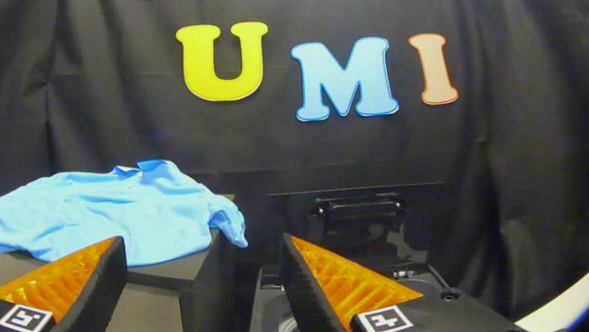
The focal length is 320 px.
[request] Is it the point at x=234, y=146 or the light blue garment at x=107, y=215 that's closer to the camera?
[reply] The light blue garment at x=107, y=215 is the nearer one.
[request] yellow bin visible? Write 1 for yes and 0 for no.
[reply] 0
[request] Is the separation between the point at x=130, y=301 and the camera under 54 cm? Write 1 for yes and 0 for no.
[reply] 1
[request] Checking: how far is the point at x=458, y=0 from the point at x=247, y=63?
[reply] Approximately 101.2 cm.
